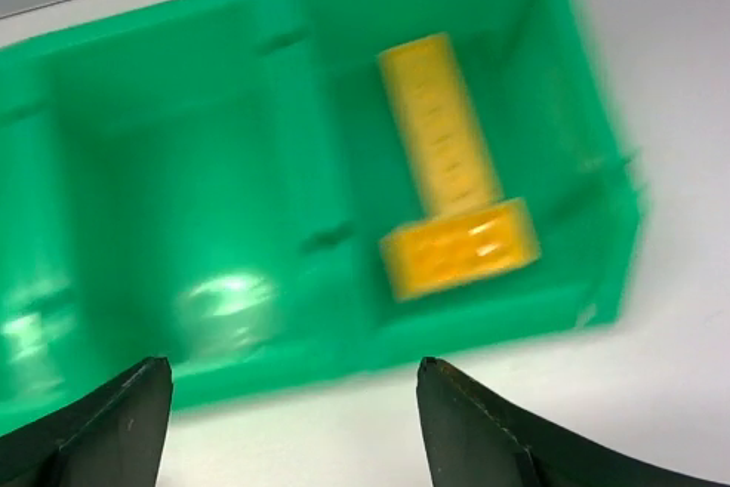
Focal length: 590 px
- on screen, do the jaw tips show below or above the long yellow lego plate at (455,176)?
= below
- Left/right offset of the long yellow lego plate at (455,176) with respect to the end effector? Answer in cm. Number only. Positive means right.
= +8.1
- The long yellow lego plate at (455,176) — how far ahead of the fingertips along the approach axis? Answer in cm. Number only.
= 15.2
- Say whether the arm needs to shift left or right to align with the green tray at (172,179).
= left
